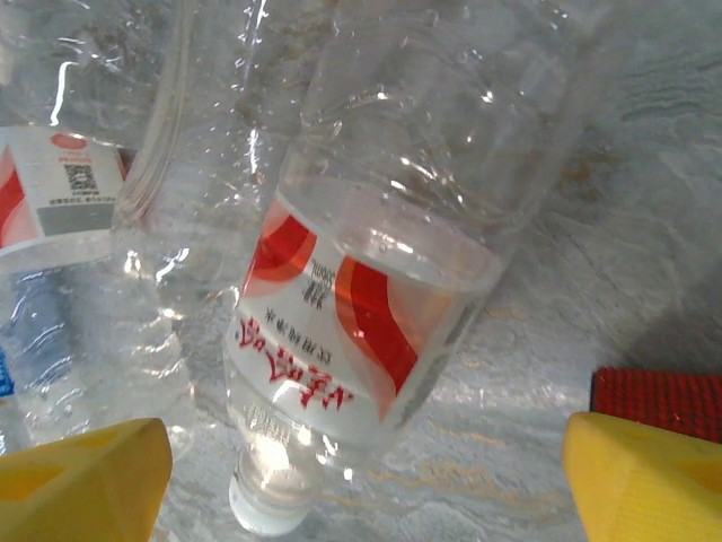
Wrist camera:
The red glittery tube gets reached by a sideways scan starting at the image centre if the scan goes which way, right or left?
right

Suppose someone pokes the red glittery tube so it slides right in the picture; does it go away from the centre or toward the centre of the frame?
away from the centre

